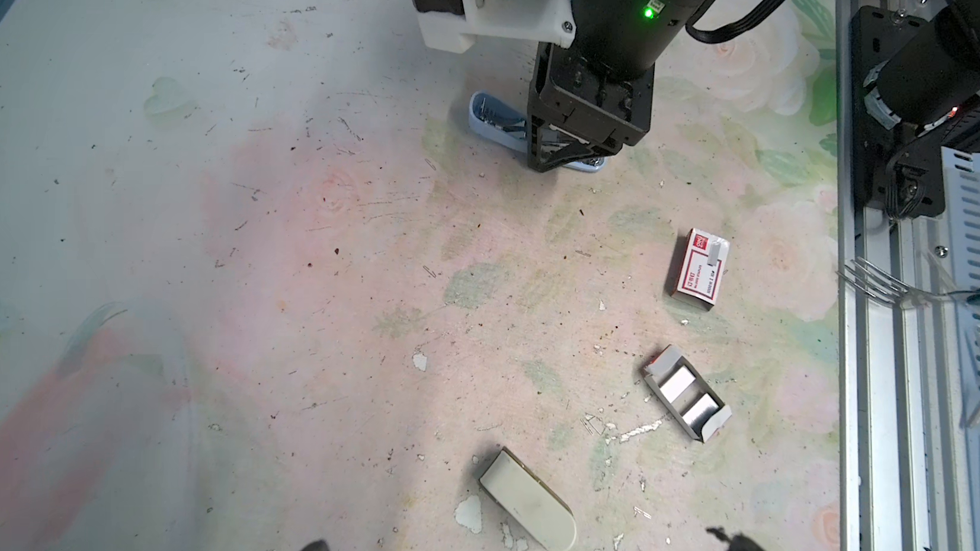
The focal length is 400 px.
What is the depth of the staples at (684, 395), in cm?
28.1
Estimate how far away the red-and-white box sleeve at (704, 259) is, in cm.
30.9
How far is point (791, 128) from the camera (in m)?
0.350
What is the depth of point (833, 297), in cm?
31.3
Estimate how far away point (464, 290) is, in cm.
29.4
